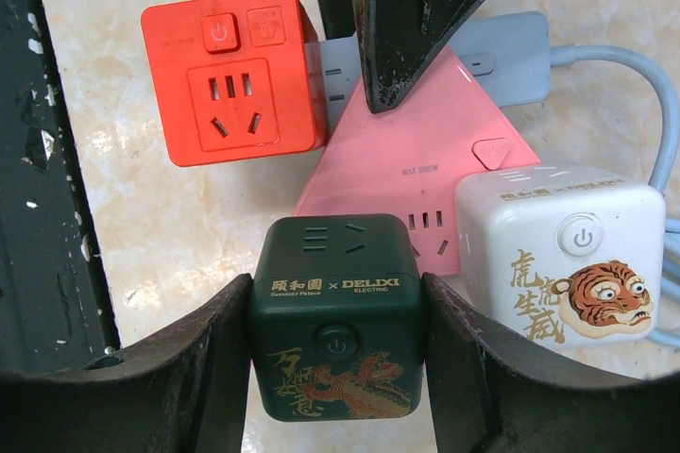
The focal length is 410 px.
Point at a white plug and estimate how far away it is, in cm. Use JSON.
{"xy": [560, 224], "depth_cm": 12.8}
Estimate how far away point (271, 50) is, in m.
0.15
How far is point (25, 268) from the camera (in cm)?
22.0
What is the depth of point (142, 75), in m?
0.24
